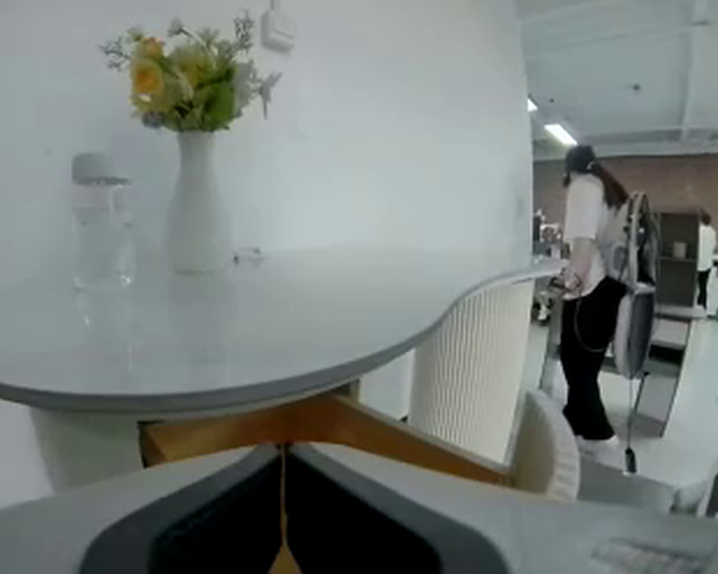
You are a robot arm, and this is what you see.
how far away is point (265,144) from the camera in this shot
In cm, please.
From the lens, point (265,144) is about 79.1 centimeters away.
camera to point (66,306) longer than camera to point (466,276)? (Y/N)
N
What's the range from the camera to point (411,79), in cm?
The camera is separated from point (411,79) by 120.2 centimeters.
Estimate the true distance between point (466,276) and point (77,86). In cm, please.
The distance separating point (466,276) and point (77,86) is roughly 76.9 centimeters.
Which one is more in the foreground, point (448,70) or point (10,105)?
Between point (10,105) and point (448,70), the nearer to the camera turns out to be point (10,105).
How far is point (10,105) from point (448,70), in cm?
The distance of point (10,105) from point (448,70) is about 155.9 centimeters.
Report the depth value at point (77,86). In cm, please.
From the lens, point (77,86) is about 47.0 centimeters away.
